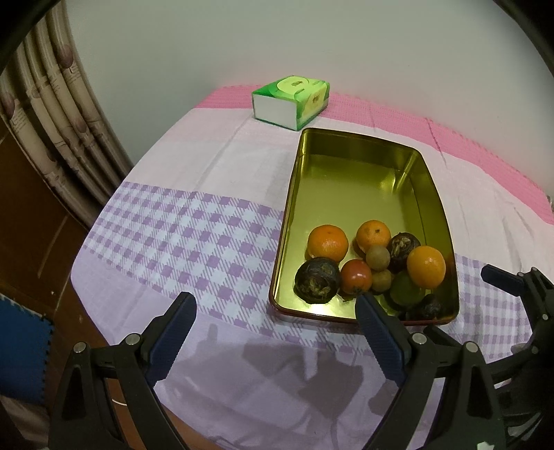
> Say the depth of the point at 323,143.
27.3 centimetres
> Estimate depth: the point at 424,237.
22.0 centimetres
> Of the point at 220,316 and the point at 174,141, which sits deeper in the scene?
The point at 174,141
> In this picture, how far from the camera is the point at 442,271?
13.5 centimetres
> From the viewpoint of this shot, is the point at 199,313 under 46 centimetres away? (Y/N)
Y
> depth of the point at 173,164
30.8 centimetres
